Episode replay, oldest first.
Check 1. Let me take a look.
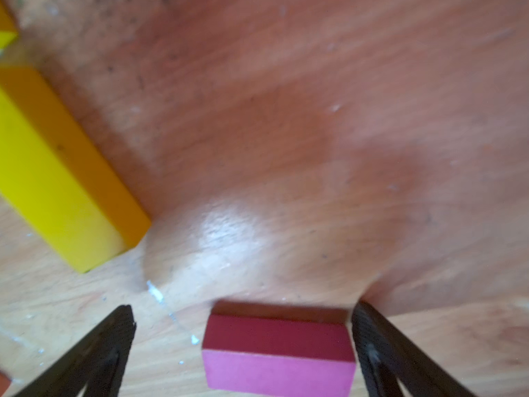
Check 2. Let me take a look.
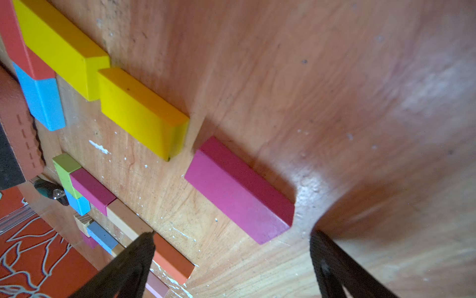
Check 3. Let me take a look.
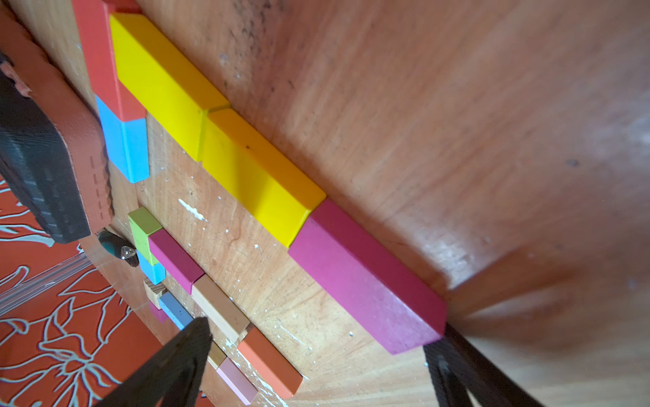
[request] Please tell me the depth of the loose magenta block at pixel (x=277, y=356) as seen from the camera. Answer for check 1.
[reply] 93 mm
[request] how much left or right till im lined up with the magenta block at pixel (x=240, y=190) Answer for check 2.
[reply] Right by 3 mm
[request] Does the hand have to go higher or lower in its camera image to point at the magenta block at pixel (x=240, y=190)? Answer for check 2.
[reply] Up
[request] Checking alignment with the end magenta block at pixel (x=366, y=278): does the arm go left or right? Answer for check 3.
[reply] Right
